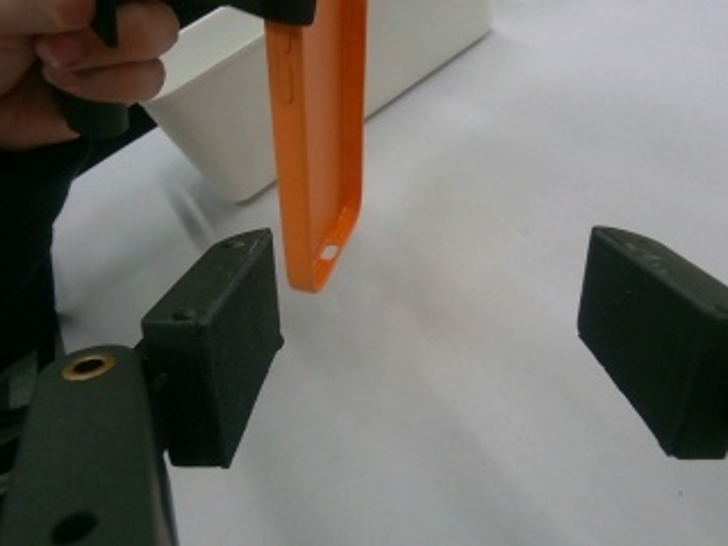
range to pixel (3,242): 25.6cm
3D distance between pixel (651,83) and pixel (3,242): 37.6cm
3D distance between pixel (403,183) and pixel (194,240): 15.9cm
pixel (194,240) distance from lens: 36.6cm
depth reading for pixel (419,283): 26.1cm
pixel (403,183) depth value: 32.1cm
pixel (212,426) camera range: 7.7cm
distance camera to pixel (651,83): 29.7cm
